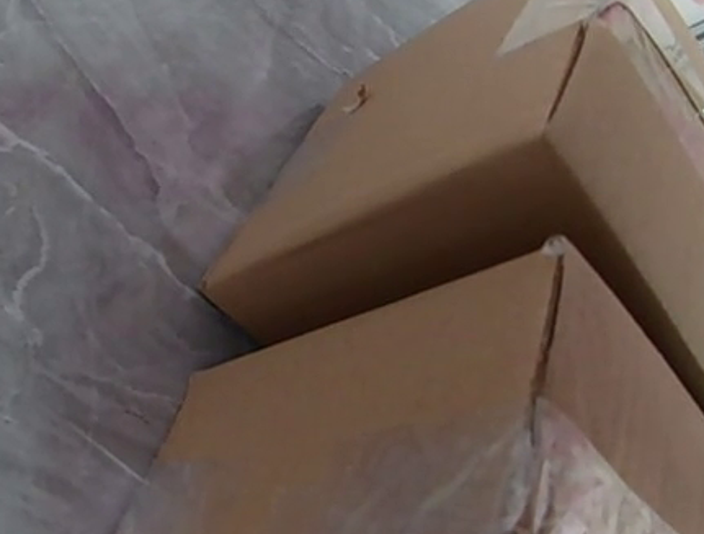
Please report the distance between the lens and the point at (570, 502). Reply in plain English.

Depth: 4.4 inches.

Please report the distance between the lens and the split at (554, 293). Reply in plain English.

Depth: 5.1 inches.

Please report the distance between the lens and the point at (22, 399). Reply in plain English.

Depth: 8.1 inches.

